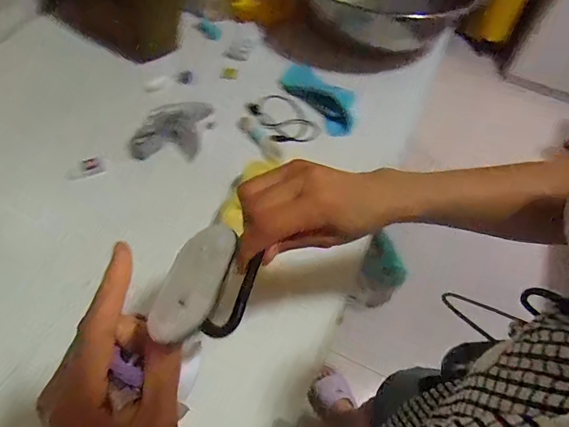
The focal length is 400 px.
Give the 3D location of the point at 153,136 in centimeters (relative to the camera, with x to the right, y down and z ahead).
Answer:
(-19.1, -11.2, 58.2)

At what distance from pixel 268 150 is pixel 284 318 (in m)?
0.258

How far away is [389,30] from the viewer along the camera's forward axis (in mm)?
670

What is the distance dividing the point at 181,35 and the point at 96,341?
2.362 feet

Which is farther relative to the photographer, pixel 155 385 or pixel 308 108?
pixel 308 108

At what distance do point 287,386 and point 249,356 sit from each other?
0.051m

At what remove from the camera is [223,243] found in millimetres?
207

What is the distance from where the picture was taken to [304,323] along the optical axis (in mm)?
444

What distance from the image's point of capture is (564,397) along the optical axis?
0.633ft

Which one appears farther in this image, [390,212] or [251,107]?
[251,107]

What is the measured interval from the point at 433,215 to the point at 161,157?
1.338 feet

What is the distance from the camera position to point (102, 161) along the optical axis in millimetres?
560

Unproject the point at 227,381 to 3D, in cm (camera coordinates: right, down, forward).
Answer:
(-5.9, 17.4, 41.4)

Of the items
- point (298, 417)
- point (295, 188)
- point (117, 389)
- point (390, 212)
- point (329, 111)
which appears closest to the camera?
point (117, 389)

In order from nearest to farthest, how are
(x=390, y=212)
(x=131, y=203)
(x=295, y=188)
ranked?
1. (x=295, y=188)
2. (x=390, y=212)
3. (x=131, y=203)

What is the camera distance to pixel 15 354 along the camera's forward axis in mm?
463

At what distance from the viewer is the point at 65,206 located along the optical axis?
1.774 feet

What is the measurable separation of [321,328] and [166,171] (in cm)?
32.1

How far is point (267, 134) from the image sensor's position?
2.007 feet

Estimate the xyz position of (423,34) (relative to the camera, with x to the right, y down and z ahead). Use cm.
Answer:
(23.5, -30.2, 67.3)

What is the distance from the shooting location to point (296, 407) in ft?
1.350

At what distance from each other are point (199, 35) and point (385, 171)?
58.9cm

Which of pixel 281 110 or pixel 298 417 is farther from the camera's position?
pixel 281 110
